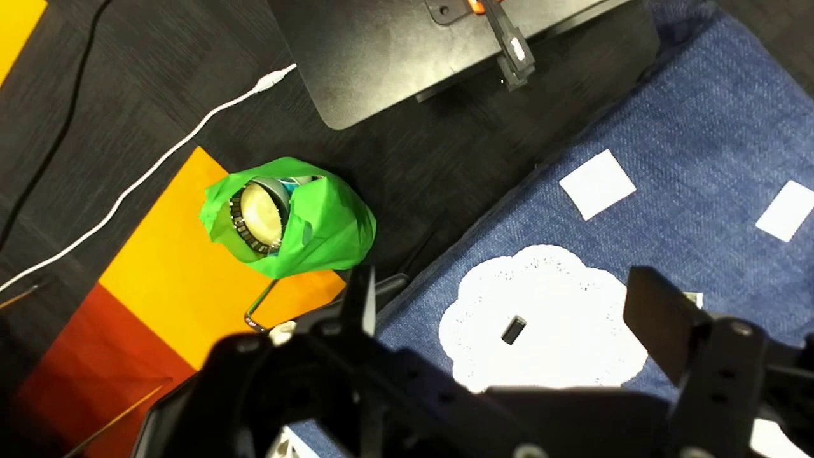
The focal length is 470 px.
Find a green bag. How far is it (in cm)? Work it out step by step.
Position in the image: (329, 234)
Opposite edges: (205, 228), (366, 205)
Span in the image = √((366 - 205)² + (228 - 205)²) = 163 px
Real span ≈ 39.5 cm
Distance from the camera = focal length · real span / span in the image = 470 · 39.5 / 163 = 113.9 cm
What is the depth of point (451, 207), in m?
1.29
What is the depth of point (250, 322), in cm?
99.3
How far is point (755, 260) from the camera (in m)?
0.52
